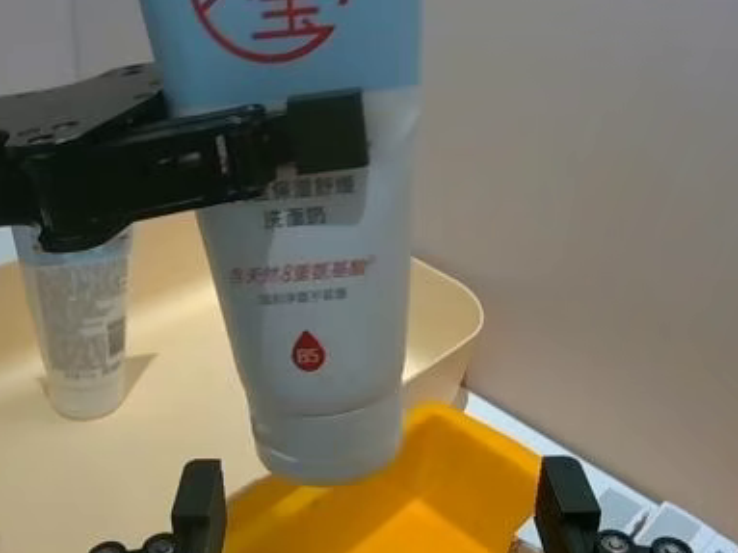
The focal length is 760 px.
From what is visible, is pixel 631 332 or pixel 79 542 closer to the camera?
pixel 79 542

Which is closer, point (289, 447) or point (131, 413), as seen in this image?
point (289, 447)

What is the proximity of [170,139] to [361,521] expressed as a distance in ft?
0.951

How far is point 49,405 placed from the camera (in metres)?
0.485

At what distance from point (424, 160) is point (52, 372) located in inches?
10.95

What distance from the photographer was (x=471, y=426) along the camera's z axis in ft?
1.346

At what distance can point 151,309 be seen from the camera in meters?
0.580

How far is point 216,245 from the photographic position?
0.648 ft

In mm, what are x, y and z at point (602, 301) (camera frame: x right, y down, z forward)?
(142, 16, 468)

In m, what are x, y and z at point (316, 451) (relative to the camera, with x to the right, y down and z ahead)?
(-0.016, 0.052, 0.223)

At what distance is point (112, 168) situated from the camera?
0.539 ft

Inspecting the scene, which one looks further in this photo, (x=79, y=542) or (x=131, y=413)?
(x=131, y=413)

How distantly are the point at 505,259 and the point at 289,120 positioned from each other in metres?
0.351

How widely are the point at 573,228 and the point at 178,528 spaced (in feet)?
1.193

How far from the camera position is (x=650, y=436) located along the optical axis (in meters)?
0.472

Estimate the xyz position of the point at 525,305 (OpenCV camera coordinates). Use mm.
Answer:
(103, 20, 506)

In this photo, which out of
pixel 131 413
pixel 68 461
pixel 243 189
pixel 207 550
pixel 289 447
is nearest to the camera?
pixel 207 550

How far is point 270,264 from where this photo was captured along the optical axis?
194 millimetres

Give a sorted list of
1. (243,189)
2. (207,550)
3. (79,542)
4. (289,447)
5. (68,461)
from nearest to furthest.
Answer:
(207,550) → (243,189) → (289,447) → (79,542) → (68,461)

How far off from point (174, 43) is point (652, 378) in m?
0.377

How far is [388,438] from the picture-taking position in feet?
0.754

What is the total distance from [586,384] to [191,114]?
0.378 metres

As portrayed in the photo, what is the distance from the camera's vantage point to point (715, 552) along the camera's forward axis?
30.9cm
